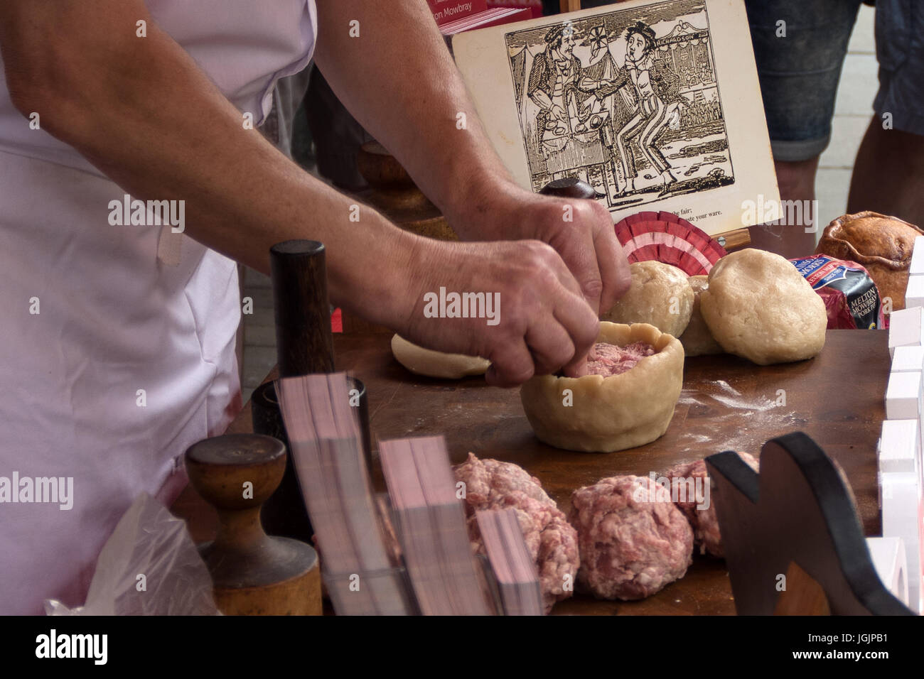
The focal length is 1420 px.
What's the distance from my viewpoint to the clear plastic bag at (147,569)? Answer in centimetres. Digits only.
Answer: 85.9
how far away is the ground pork ball at (532,521) from the camera in this shot
Answer in centimetres. Digits only.
Answer: 96.1
Distance of the white cardboard box at (890,565) from the lens? Answer in centimetres. Digits only.
Answer: 81.7
How far is point (51,545) from where the picture was taken? Answer in centimetres. Digits only.
Answer: 111.8
